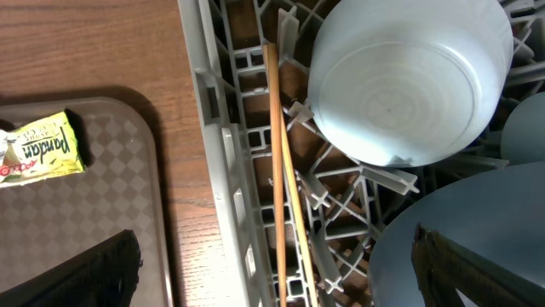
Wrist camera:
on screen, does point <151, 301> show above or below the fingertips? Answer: below
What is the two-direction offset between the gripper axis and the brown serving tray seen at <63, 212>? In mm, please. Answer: 196 mm to the left, 88 mm down
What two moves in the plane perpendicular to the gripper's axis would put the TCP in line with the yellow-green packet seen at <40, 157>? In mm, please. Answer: 208 mm to the left, 35 mm down
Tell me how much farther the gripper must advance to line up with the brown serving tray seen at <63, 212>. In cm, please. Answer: around 13.8 cm
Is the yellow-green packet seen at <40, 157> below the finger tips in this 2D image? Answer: no
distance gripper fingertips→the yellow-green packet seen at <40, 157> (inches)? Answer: around 10.2 in
